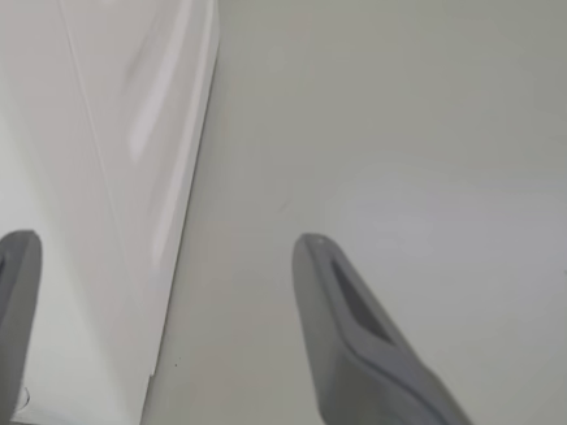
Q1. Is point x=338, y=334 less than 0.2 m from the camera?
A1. yes

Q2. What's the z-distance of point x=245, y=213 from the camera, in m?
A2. 0.534 m, roughly.

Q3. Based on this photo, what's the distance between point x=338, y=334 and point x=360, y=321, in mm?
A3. Estimated: 7 mm.

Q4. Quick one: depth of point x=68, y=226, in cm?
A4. Roughly 23.4 cm.

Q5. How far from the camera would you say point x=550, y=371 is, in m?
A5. That's 0.454 m.

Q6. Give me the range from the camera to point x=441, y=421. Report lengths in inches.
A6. Its depth is about 3.0 in.

